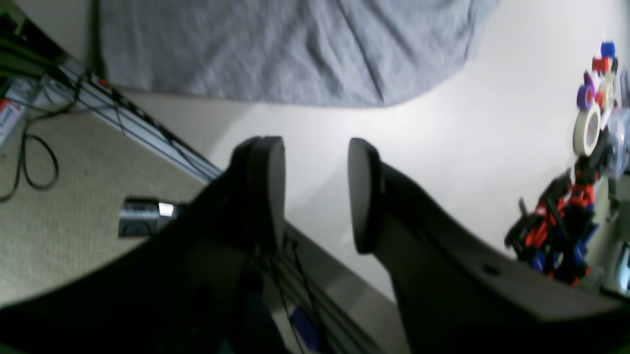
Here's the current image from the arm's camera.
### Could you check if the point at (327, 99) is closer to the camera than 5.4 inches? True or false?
false

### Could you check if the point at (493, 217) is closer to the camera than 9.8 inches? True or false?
false

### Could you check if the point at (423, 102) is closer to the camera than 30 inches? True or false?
true

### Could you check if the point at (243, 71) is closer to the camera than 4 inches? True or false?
false

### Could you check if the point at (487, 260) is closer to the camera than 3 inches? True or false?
true

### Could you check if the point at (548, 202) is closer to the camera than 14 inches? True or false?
false

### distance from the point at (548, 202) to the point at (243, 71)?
roughly 27.0 inches

